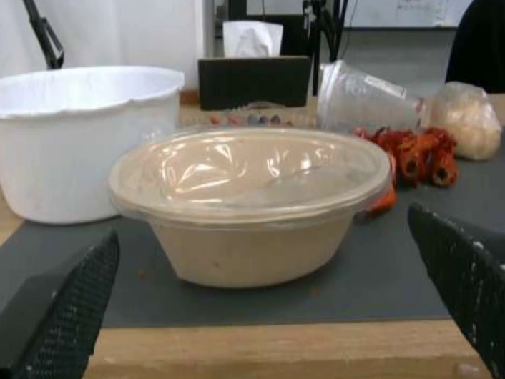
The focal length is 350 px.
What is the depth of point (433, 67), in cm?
271.2
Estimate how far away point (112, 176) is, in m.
0.250
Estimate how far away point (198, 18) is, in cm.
74.4
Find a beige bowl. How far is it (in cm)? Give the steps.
Position in the image: (249, 232)
Opposite edges: (119, 207), (364, 207)
Span in the image = 364 − 119 = 245 px
Actual span ≈ 15.4 cm
Depth = focal length × actual span ÷ span in the image = 350 × 15.4 ÷ 245 = 22.0 cm
